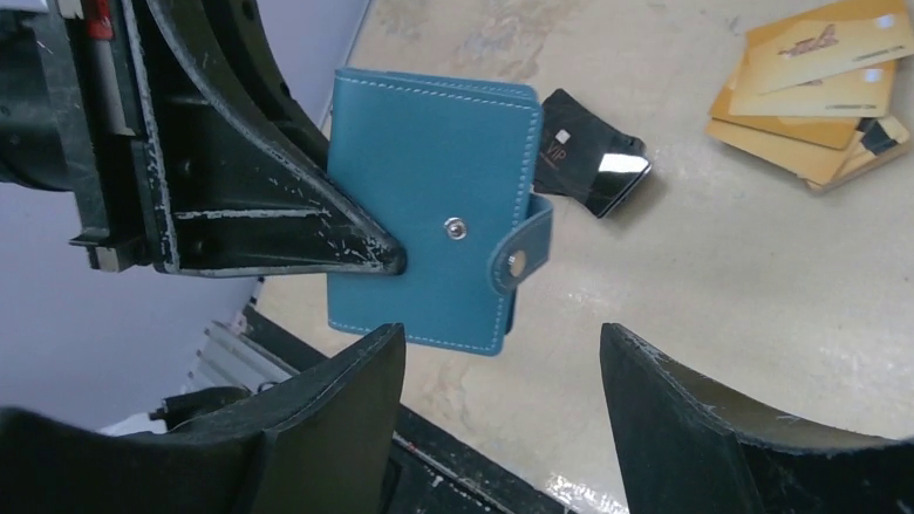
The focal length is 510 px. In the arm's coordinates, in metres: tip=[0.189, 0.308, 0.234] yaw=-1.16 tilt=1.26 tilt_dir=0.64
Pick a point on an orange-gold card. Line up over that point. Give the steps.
Orange-gold card: at (853, 34)
Where the gripper would land: (703, 398)
Offset right in the image ~ 0.125 m
Offset up in the image ~ 0.205 m
Image right, in the arm's axes = (cos(yaw), sin(yaw)) = (cos(-1.16), sin(-1.16)) = (0.399, -0.917)
Image up, in the arm's axes = (-sin(yaw), cos(yaw)) = (0.917, 0.399)
Move = offset right * image right + offset up * image up = 0.125 * (0.399, -0.917) + 0.205 * (0.917, 0.399) = (0.238, -0.033) m
Target = tip + move = (0.189, 0.308) + (0.238, -0.033) = (0.427, 0.275) m
Distance to move = sqrt(0.238**2 + (-0.033)**2) = 0.240 m
Lined up before the move (within 0.02 m)? 0.240 >= 0.02, so no
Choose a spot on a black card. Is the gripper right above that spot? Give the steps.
Black card: at (591, 166)
Where the gripper would land: (703, 398)
Offset right in the image ~ -0.052 m
Offset up in the image ~ 0.169 m
Image right, in the arm's axes = (cos(yaw), sin(yaw)) = (cos(-1.16), sin(-1.16)) = (0.399, -0.917)
Image up, in the arm's axes = (-sin(yaw), cos(yaw)) = (0.917, 0.399)
Move = offset right * image right + offset up * image up = -0.052 * (0.399, -0.917) + 0.169 * (0.917, 0.399) = (0.134, 0.115) m
Target = tip + move = (0.189, 0.308) + (0.134, 0.115) = (0.323, 0.423) m
Distance to move = sqrt(0.134**2 + 0.115**2) = 0.177 m
Lined up (within 0.02 m)? 0.177 >= 0.02, so no
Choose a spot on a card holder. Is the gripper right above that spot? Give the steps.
Card holder: at (432, 134)
Where the gripper would land: (703, 398)
Offset right in the image ~ -0.026 m
Offset up in the image ~ 0.077 m
Image right, in the arm's axes = (cos(yaw), sin(yaw)) = (cos(-1.16), sin(-1.16)) = (0.399, -0.917)
Image up, in the arm's axes = (-sin(yaw), cos(yaw)) = (0.917, 0.399)
Move = offset right * image right + offset up * image up = -0.026 * (0.399, -0.917) + 0.077 * (0.917, 0.399) = (0.060, 0.055) m
Target = tip + move = (0.189, 0.308) + (0.060, 0.055) = (0.249, 0.363) m
Distance to move = sqrt(0.060**2 + 0.055**2) = 0.081 m
Lined up (within 0.02 m)? 0.081 >= 0.02, so no
